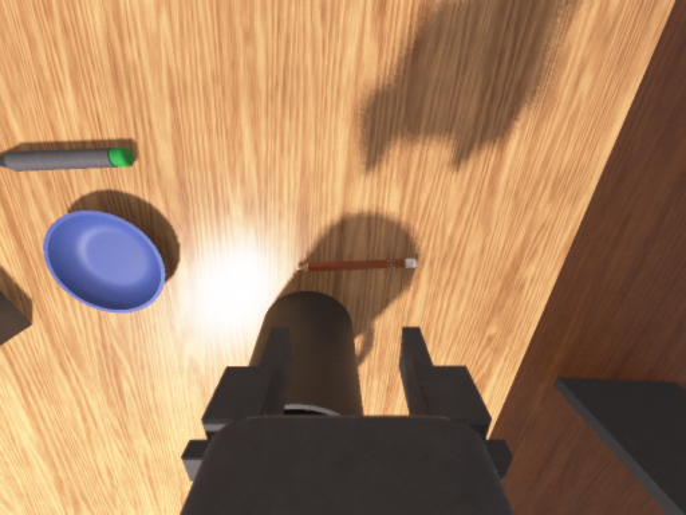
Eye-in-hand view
Q1. What left/right and up/down correction puts the marker @ x=67, y=158 dead ahead of the jaws?
A1. 17.7 cm left and 6.9 cm up, roughly.

Q2. Along the gripper's pointing direction, how far is the fingertip plane from the pencil @ x=359, y=264?
A2. 10.7 cm or so.

Q3. How far are you from the bowl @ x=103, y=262? Measure from the fingertips.
A3. My estimate: 21.0 cm.

Q4. Which way should the end effector shift to line up with the pencil @ x=359, y=264, left or right?
A4. Should be right.

Q5. How far off is the spot at pixel x=48, y=160 from the fingertips in each gripper direction?
A5. I'd say 18.9 cm left, 6.8 cm up and 9.4 cm forward.

Q6. How far to go forward till I'm level with the marker @ x=67, y=158?
A6. Roughly 9.4 cm.

Q7. Which way is the spot at pixel x=521, y=196 from the hand, and how far along each of the hand's axes?
A7. The move is 13.4 cm right, 3.8 cm up and 12.2 cm forward.

Q8. Along the line the hand is pointing, how far ahead of the fingertips does the spot at pixel x=272, y=263 lie?
A8. Roughly 11.1 cm ahead of the tips.

